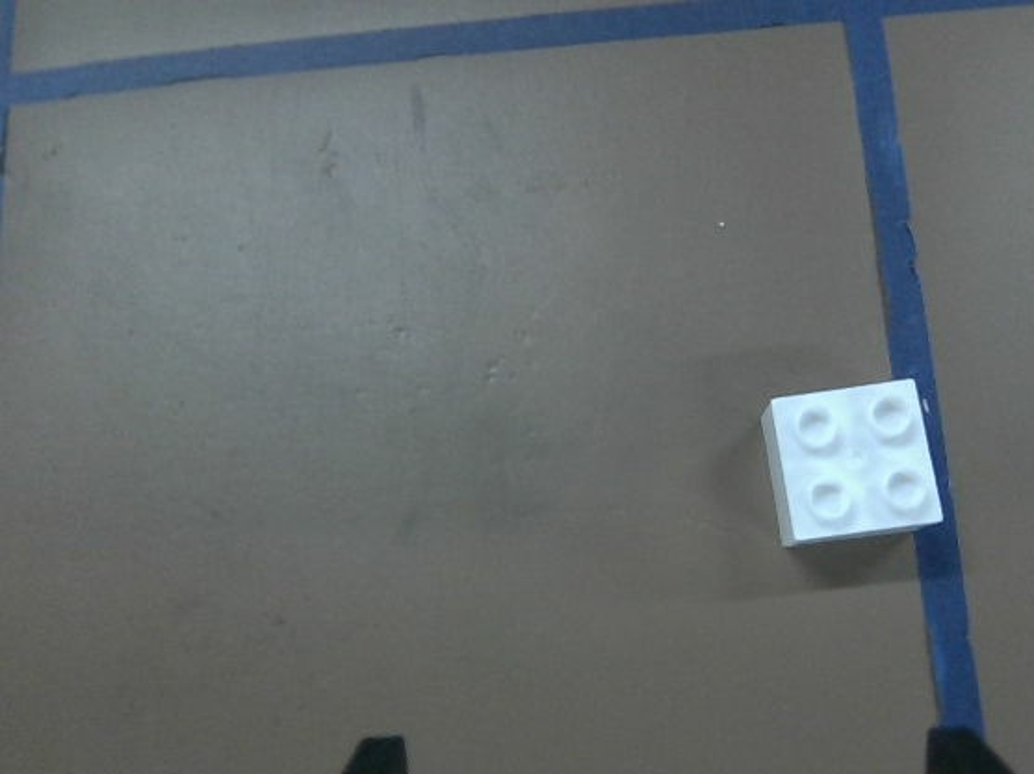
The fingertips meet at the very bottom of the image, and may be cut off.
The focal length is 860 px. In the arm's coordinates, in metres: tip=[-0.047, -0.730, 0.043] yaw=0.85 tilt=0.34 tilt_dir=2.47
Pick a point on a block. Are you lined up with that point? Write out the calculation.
Block: pixel (847, 450)
Spot straight below the gripper: (655, 738)
Gap right in the picture: about 0.042 m
Gap up in the picture: about 0.061 m
Picture right, in the arm's axes = (cos(yaw), sin(yaw)) = (cos(0.85), sin(0.85)) = (0.660, 0.751)
Picture up, in the arm's axes = (-sin(yaw), cos(yaw)) = (-0.751, 0.660)
Move = gap right * picture right + gap up * picture up = 0.042 * (0.660, 0.751) + 0.061 * (-0.751, 0.660) = (-0.018, 0.072) m
New position = tip + move = (-0.047, -0.730) + (-0.018, 0.072) = (-0.065, -0.658) m
Length of the move = sqrt((-0.018)^2 + 0.072^2) = 0.074 m
Lined up (within 0.02 m)? 0.074 >= 0.02, so no
